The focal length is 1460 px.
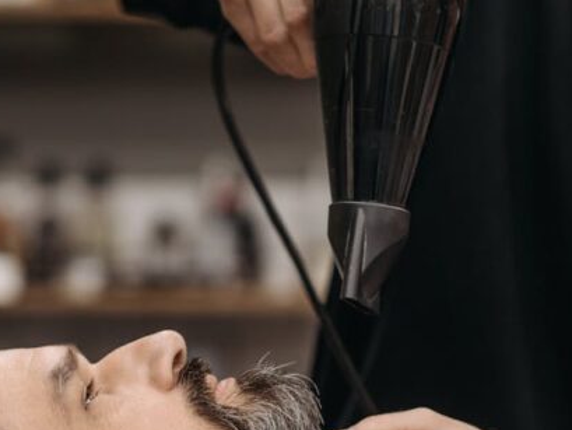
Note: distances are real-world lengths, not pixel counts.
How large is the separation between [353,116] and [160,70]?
241 centimetres

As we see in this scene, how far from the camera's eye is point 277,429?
49.3 inches

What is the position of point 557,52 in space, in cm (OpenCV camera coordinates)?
(28, -17, 149)

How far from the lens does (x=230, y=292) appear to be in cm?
312

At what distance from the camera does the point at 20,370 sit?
51.3 inches

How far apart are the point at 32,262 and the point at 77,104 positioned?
0.41m

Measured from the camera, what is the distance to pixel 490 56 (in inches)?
57.4

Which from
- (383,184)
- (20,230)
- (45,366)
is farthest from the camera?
(20,230)

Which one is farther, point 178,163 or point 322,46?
point 178,163

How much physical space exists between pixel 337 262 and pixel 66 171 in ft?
7.80

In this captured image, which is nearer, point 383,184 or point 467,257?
point 383,184

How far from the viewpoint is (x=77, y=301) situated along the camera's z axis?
3.10 metres

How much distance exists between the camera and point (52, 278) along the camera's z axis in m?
3.19

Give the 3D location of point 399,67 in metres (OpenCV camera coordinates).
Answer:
(0.08, -0.10, 1.02)

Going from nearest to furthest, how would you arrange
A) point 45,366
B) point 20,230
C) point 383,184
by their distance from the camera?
point 383,184 < point 45,366 < point 20,230

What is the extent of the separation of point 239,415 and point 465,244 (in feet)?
1.00

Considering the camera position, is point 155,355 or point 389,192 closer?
point 389,192

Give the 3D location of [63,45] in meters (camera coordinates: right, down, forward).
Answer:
(-0.50, -0.38, 3.41)

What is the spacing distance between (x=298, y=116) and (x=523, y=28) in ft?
6.16

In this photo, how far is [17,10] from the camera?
3.14m

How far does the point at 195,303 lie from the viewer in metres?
3.12

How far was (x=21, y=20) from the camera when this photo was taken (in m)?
3.34

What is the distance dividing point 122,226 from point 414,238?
2009mm
